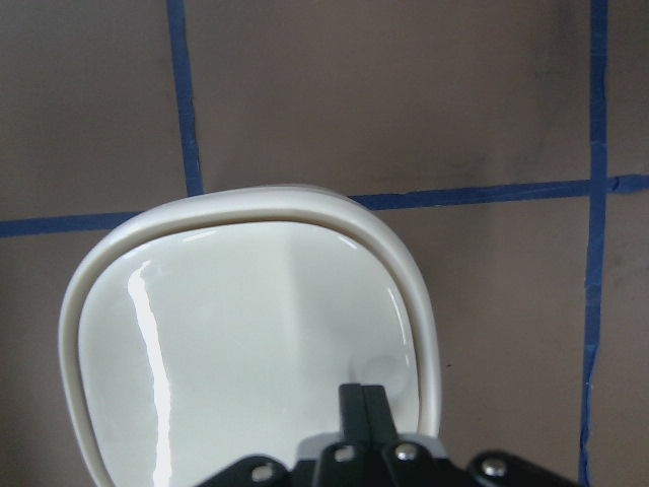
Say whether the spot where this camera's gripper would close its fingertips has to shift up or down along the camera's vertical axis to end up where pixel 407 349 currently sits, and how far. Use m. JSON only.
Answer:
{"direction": "up", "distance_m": 0.021}

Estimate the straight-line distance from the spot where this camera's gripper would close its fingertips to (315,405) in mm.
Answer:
18

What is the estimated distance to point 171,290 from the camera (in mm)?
159

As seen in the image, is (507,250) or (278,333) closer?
(278,333)

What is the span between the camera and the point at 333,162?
282mm

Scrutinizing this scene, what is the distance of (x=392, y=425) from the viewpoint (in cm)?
13.0

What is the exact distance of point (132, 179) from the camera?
0.284 metres

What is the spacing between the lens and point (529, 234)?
290 mm

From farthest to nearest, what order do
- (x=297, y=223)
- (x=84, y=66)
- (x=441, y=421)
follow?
(x=441, y=421) > (x=84, y=66) > (x=297, y=223)

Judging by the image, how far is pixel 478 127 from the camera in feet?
0.912

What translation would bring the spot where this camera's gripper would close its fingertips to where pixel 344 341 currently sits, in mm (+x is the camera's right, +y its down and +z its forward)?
(-6, -24, 3)

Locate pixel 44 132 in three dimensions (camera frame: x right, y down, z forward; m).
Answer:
(-0.167, -0.066, 0.279)

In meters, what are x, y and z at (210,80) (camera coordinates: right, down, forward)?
(-0.067, -0.094, 0.273)

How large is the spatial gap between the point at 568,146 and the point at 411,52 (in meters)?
0.109

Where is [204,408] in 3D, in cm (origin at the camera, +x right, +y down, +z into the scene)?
(-4.4, 5.9, 16.9)

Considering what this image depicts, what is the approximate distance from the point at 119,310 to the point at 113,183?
15.0 centimetres

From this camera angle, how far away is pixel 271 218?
0.155m

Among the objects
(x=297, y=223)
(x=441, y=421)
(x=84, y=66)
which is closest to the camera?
(x=297, y=223)

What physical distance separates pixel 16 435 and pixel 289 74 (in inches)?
11.84

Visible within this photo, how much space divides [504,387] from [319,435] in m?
0.189

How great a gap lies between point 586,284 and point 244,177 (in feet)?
0.730

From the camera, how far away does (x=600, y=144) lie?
0.917 feet

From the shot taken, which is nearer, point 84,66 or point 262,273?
point 262,273

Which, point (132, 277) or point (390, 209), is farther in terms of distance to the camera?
point (390, 209)

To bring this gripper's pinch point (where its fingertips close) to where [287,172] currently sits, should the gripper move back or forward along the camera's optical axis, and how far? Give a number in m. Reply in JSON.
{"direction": "forward", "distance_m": 0.123}

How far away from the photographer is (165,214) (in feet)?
0.509

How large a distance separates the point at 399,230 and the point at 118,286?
0.576 feet
